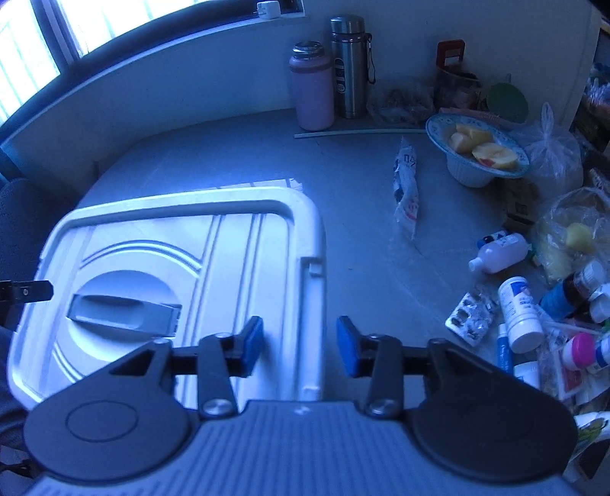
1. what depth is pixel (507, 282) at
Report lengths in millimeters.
It's 293 millimeters away.
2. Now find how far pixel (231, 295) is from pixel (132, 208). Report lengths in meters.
About 0.128 meters, straight-line.
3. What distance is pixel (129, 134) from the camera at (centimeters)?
Its depth is about 65.4 centimeters.
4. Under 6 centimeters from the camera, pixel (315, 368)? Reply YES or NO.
NO
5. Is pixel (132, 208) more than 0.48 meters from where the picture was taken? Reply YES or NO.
NO
